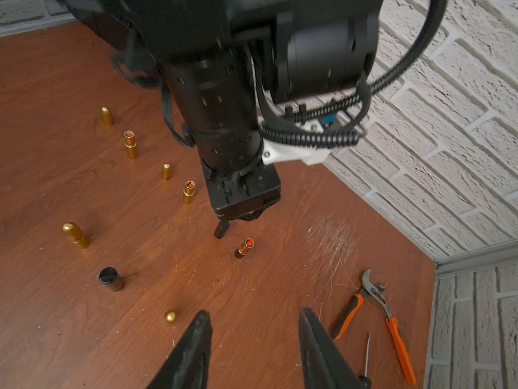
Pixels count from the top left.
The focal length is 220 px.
Prompt: Tell me whether the gold tube at pixel (130,137) is left or right of the end effector.
Response: left

Prompt: The short black cylinder at pixel (110,278) sideways from the fingers: how far, in mm? Number only. Use signs: + is left.
Response: 189

Prompt: How far forward of the tool tip is the short black cylinder at pixel (110,278), along the tool axis, in mm? Number only.
Response: 145

